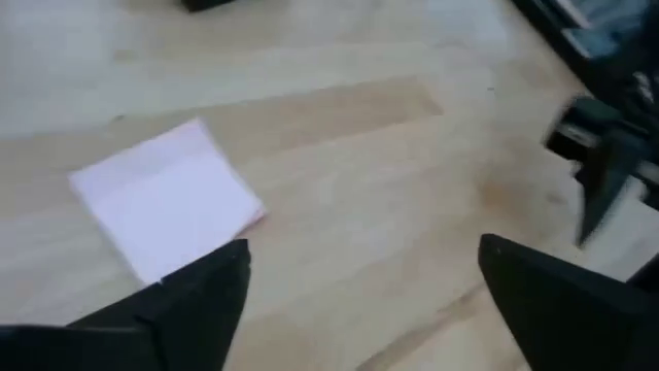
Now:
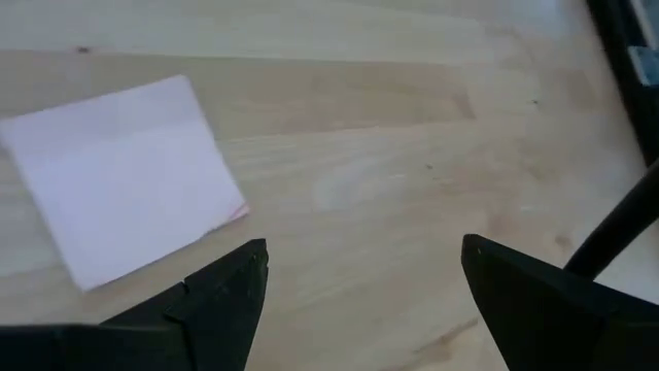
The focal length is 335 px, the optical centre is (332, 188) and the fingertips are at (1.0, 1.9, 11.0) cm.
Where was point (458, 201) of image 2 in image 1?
[443, 180]
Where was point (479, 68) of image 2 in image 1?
[435, 74]
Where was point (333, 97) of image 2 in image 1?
[319, 117]
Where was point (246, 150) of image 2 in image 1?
[258, 167]
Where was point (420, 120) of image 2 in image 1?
[394, 122]
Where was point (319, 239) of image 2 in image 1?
[330, 227]
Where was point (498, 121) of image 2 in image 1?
[463, 110]
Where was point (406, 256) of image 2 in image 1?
[407, 232]
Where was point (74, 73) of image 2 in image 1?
[113, 135]
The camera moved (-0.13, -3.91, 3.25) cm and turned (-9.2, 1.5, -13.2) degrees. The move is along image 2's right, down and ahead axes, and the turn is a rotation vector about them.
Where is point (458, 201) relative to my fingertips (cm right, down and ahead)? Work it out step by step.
In image 1: (443, 180)
Lens distortion: small
With the camera's turn undone = (443, 180) rotated by (9.2, -1.5, 13.2) degrees = (440, 151)
Parallax in y = 151 - 201 = -50 px
Pixels from centre = 151 - 188 = -37 px
Depth = (focal length * move down - pixels from centre * move ahead) / parallax = (335 * (-3.91) - (-37) * 3.25) / (-50) = (-1309.85 - (-120.25)) / (-50) = -1189.6 / (-50) = 23.8 cm
Right of the camera = (x - centre x) * depth / focal length = (458 - 332) * 23.8 / 335 = 9.0 cm
Down from the camera = (y - centre y) * depth / focal length = (201 - 188) * 23.8 / 335 = 0.9 cm
Offset = (right, down, depth) - fingertips = (9.0, 0.9, 23.8) - (1.0, 1.9, 11.0) = (8.0, -1.0, 12.8) cm
Would closing now pinch that exact spot? no
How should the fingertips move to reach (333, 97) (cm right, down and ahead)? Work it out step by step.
In image 1: (319, 117)
Lens distortion: small
With the camera's turn undone = (319, 117) rotated by (9.2, -1.5, 13.2) degrees = (333, 56)
Parallax in y = 56 - 97 = -41 px
Pixels from centre = 56 - 188 = -132 px
Depth = (focal length * move down - pixels from centre * move ahead) / parallax = (335 * (-3.91) - (-132) * 3.25) / (-41) = (-1309.85 - (-429)) / (-41) = -880.85 / (-41) = 21.5 cm
Right of the camera = (x - centre x) * depth / focal length = (333 - 332) * 21.5 / 335 = 0.1 cm
Down from the camera = (y - centre y) * depth / focal length = (97 - 188) * 21.5 / 335 = -5.8 cm
Offset = (right, down, depth) - fingertips = (0.1, -5.8, 21.5) - (1.0, 1.9, 11.0) = (-0.9, -7.7, 10.5) cm
Would closing now pinch that exact spot? no
